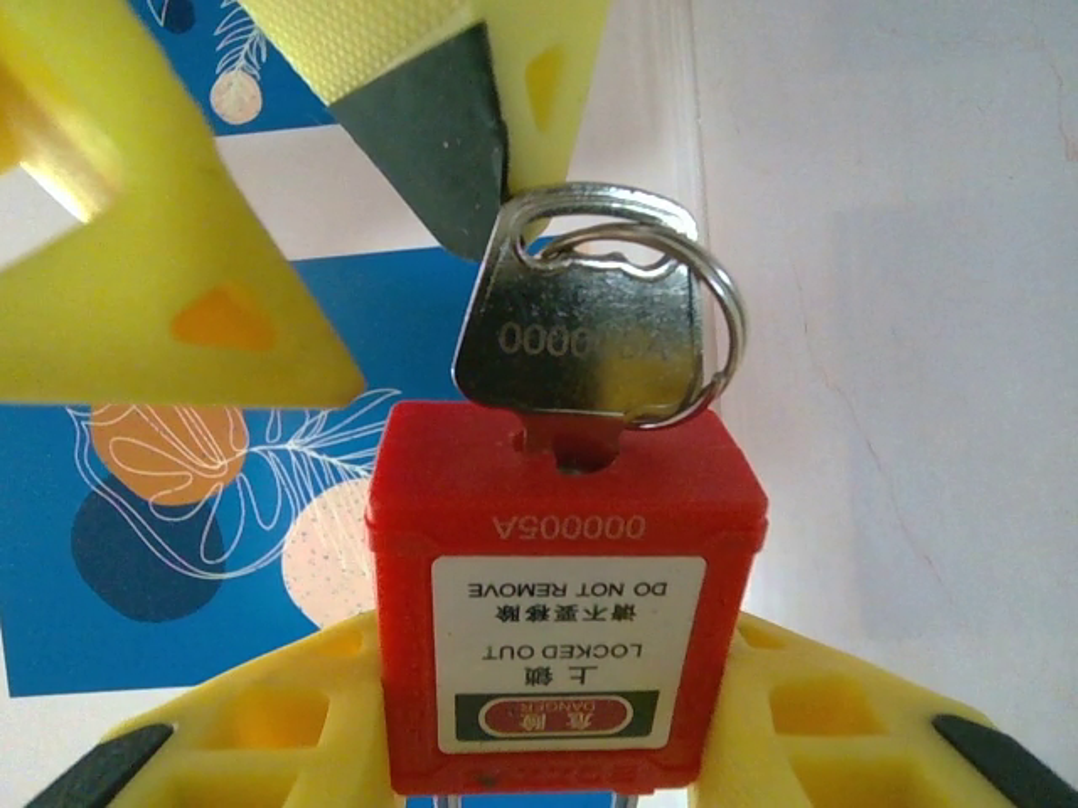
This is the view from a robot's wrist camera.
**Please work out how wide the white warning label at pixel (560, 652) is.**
26 mm.

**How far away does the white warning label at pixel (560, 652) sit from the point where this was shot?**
69 mm.

